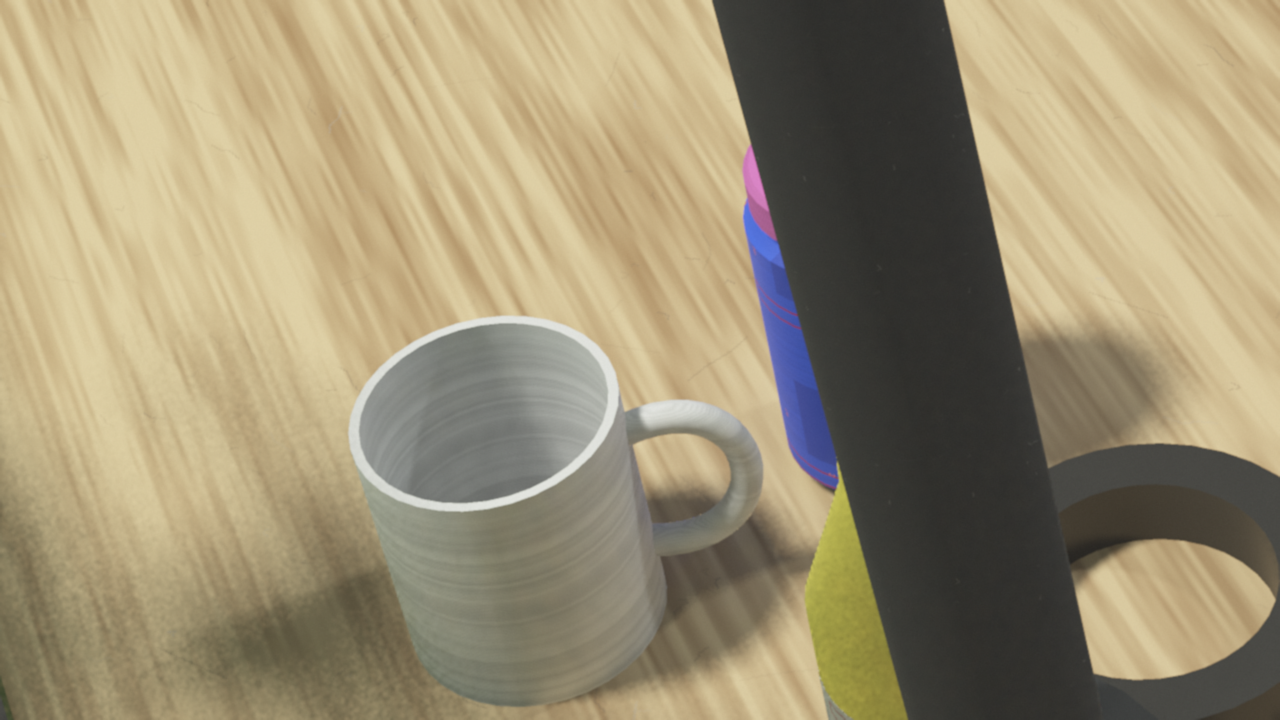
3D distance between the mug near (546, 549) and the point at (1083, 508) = 16.3cm
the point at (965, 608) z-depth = 71.4cm
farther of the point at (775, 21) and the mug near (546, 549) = the mug near (546, 549)
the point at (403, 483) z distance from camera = 108.6cm
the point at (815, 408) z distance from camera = 108.4cm
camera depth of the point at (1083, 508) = 106.4cm
